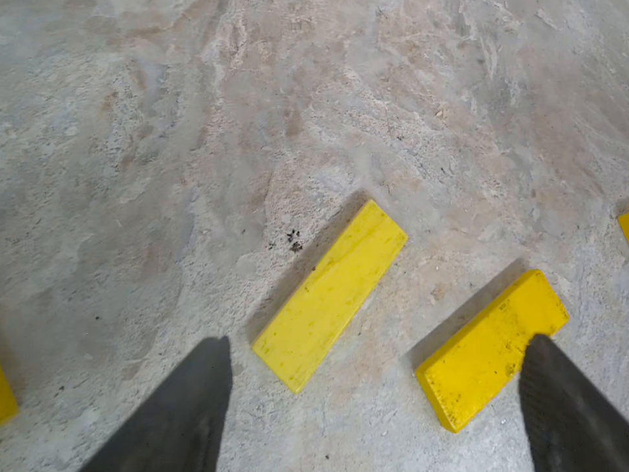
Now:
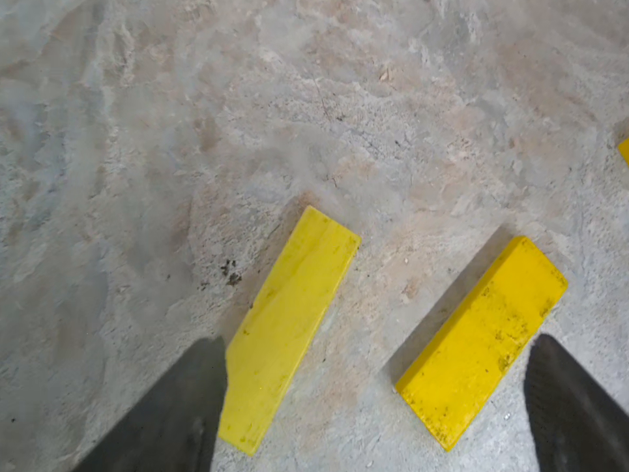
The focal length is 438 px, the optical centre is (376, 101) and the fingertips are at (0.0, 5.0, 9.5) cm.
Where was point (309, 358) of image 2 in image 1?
[348, 328]
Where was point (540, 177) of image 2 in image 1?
[553, 227]
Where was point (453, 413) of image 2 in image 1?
[464, 400]
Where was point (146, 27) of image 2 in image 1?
[258, 26]
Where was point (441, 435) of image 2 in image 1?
[452, 416]
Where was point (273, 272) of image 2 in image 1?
[335, 246]
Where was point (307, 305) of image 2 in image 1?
[358, 280]
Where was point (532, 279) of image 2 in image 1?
[540, 306]
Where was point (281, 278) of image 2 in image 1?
[341, 251]
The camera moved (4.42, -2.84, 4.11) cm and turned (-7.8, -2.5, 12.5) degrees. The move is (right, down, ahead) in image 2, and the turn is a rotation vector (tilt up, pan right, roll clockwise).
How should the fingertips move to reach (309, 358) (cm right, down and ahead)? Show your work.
Match in image 1: (348, 328)
Lens distortion: small
Without the rotation = (348, 328) rotated by (7.8, 2.5, -12.5) degrees = (409, 256)
Disparity in y = 256 - 358 = -102 px
Pixels from centre = 256 - 101 = 155 px
Depth = (focal length · move down - pixels from centre · move ahead) / disparity = (438 · (-2.84) - 155 · 4.11) / (-102) = (-1243.92 - 637.05) / (-102) = -1880.97 / (-102) = 18.4 cm
Right of the camera ≈ -2.8 cm
Down from the camera ≈ 10.1 cm
From the fingertips = (right, down, depth) - fingertips = (-2.8, 10.1, 18.4) - (0.0, 5.0, 9.5) = (-2.8, 5.1, 8.9) cm
Between the fingers? no
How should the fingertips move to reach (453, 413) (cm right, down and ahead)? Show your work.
Match in image 1: (464, 400)
Lens distortion: small
Without the rotation = (464, 400) rotated by (7.8, 2.5, -12.5) degrees = (529, 297)
Disparity in y = 297 - 413 = -116 px
Pixels from centre = 297 - 101 = 196 px
Depth = (focal length · move down - pixels from centre · move ahead) / disparity = (438 · (-2.84) - 196 · 4.11) / (-116) = (-1243.92 - 805.56) / (-116) = -2049.48 / (-116) = 17.7 cm
Right of the camera ≈ 3.1 cm
Down from the camera ≈ 11.8 cm
From the fingertips = (right, down, depth) - fingertips = (3.1, 11.8, 17.7) - (0.0, 5.0, 9.5) = (3.1, 6.8, 8.2) cm
Between the fingers? no
